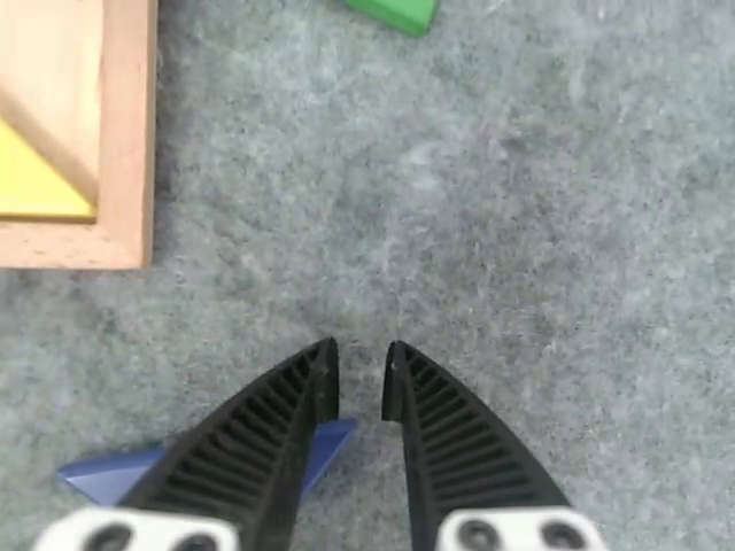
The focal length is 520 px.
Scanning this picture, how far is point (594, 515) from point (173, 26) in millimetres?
177

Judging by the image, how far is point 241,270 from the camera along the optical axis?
13.2cm

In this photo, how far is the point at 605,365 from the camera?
15.6 centimetres

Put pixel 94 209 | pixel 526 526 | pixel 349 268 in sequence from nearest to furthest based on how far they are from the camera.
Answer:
pixel 526 526 < pixel 94 209 < pixel 349 268

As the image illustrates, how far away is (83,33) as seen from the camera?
12.2cm

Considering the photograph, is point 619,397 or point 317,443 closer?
point 317,443

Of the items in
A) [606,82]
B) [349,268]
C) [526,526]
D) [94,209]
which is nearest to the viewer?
[526,526]

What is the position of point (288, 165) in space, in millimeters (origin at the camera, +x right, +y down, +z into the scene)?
(-24, -29, 136)

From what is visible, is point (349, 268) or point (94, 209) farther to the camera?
point (349, 268)

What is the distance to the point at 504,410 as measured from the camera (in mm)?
148

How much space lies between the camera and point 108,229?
0.380 ft

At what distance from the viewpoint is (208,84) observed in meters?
0.131

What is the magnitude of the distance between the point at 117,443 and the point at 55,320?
0.106 feet

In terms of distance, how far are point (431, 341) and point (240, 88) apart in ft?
0.274

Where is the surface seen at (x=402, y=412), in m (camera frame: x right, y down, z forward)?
(0.005, 0.029, 0.112)

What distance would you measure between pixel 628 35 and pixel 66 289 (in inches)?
6.85

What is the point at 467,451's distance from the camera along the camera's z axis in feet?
0.300

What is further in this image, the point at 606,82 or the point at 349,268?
the point at 606,82

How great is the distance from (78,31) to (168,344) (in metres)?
0.077

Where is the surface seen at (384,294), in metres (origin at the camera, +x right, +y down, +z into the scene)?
(0.001, 0.005, 0.140)

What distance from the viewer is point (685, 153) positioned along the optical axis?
165mm

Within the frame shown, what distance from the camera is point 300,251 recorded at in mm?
135

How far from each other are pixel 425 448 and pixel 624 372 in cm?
9.3
